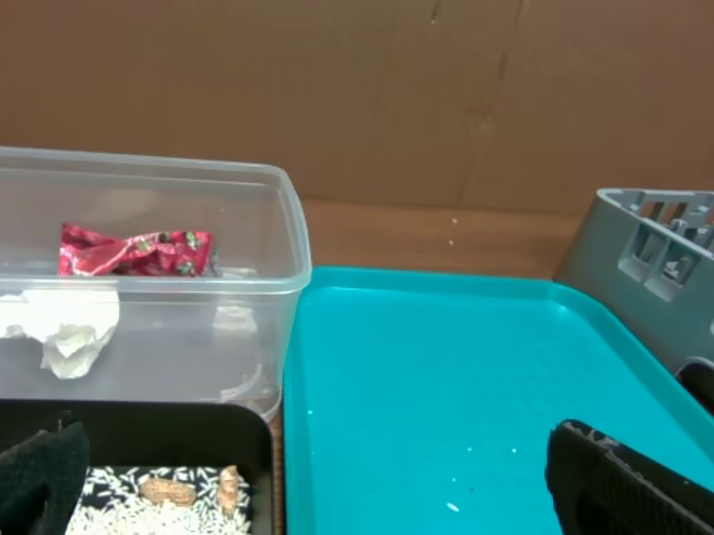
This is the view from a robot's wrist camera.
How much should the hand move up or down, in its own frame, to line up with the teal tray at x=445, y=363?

158 millimetres down

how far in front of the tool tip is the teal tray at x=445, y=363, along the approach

about 233 millimetres

